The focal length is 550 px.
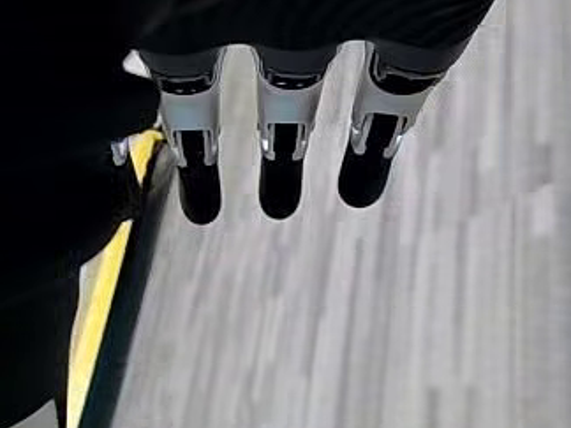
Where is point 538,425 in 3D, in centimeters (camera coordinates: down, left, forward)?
(23.9, -28.6, 61.8)

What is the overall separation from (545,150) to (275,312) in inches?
21.04

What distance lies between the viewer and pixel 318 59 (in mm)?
131

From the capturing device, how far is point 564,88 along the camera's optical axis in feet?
2.672

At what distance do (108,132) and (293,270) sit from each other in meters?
1.031

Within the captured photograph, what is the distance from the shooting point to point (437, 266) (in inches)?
32.77

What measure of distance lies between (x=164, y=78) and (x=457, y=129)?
846 mm

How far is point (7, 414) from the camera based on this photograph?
7.2 centimetres

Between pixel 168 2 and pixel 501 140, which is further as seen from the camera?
pixel 501 140

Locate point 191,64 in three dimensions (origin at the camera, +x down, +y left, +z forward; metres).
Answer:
(-0.033, 0.022, 0.132)

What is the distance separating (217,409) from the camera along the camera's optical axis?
1.073 metres

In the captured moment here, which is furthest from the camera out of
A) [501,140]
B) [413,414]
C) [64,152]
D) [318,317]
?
[318,317]

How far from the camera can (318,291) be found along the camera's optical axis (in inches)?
39.63

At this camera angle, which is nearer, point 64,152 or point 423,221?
point 64,152

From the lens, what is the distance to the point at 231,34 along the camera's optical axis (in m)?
0.095

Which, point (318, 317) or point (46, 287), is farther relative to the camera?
point (318, 317)

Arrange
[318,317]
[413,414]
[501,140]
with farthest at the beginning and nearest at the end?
[318,317]
[501,140]
[413,414]

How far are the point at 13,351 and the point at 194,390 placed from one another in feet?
3.833

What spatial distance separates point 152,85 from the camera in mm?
70

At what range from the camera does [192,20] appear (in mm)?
92

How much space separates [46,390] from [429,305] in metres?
0.783

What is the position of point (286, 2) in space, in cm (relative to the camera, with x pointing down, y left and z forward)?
(-3.0, 0.0, 8.8)
